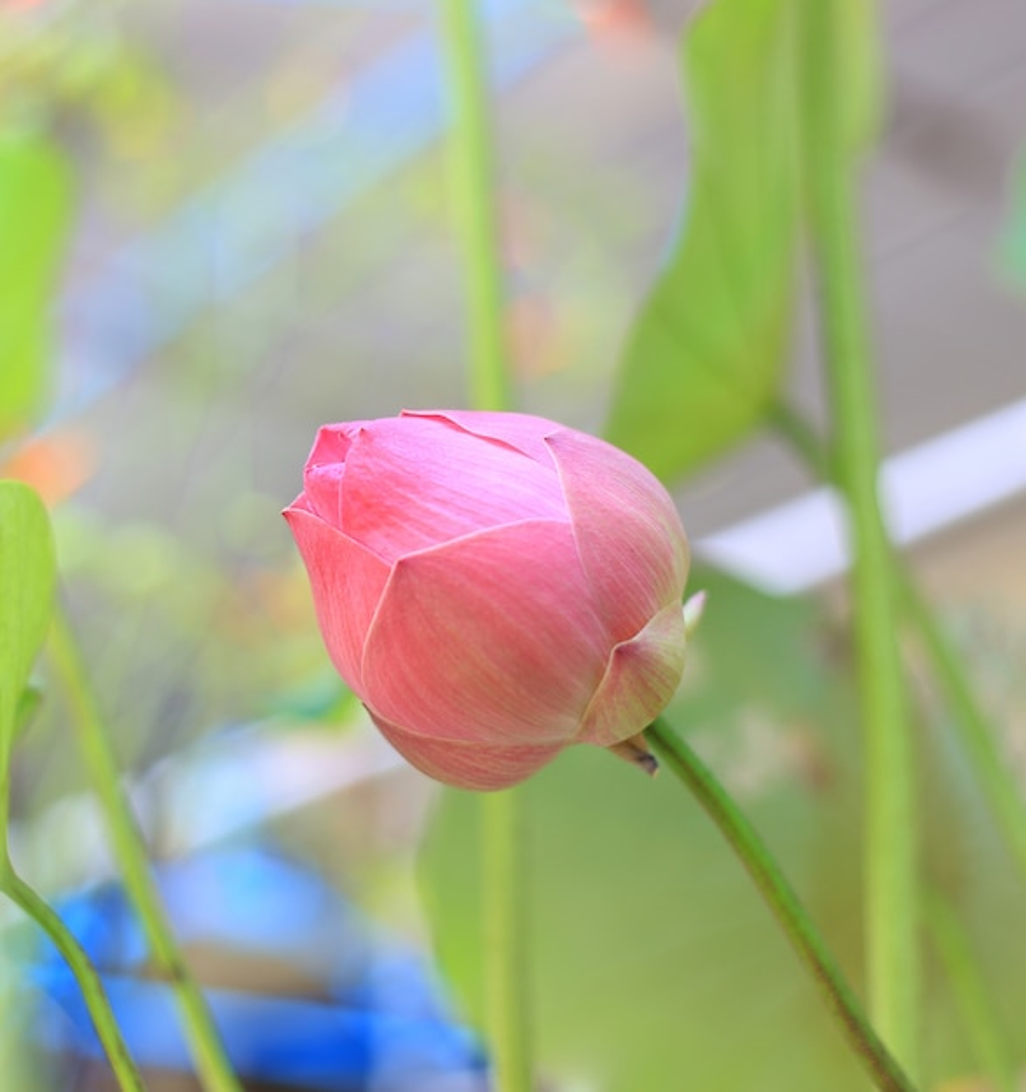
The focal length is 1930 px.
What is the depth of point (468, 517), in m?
0.401
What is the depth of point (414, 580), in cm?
39.1
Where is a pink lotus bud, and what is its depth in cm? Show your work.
Location: (494, 588)
Endpoints: (313, 456), (662, 707)
Size in the image = sqrt((662 - 313)**2 + (707 - 456)**2) = 430 px
True size ~ 9.0 cm
Distance from the camera = focal length * true size / size in the image = 1930 * 9.0 / 430 = 40.4 cm
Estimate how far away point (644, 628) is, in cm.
41.3
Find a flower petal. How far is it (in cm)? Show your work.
Location: (487, 639)
Endpoints: (365, 691), (588, 597)
Size in the image = sqrt((588 - 365)**2 + (691 - 597)**2) = 242 px
True size ~ 5.0 cm
Distance from the camera = focal length * true size / size in the image = 1930 * 5.0 / 242 = 39.9 cm
